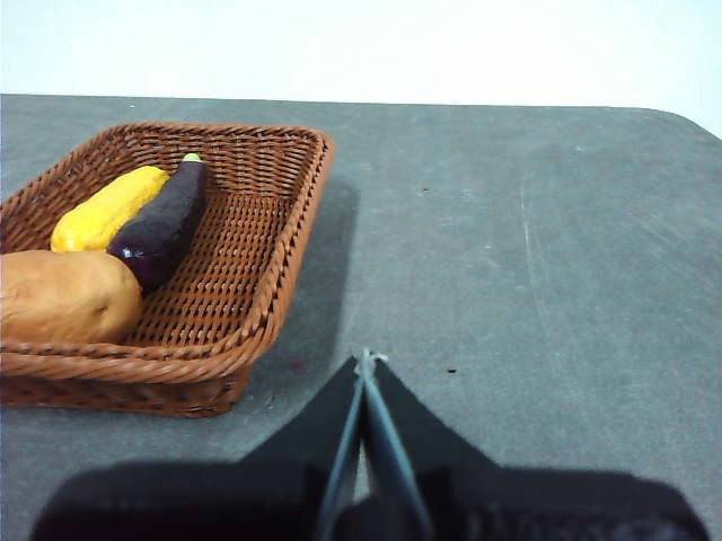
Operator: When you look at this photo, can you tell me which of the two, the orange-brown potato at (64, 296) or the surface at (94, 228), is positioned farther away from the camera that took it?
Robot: the surface at (94, 228)
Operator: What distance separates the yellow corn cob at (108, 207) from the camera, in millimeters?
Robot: 337 millimeters
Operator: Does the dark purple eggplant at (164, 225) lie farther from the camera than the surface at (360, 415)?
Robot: yes
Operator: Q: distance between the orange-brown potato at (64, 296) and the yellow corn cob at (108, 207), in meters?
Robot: 0.110 meters
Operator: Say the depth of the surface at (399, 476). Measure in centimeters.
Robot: 8.2 centimeters
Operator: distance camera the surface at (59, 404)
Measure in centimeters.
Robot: 24.8 centimeters
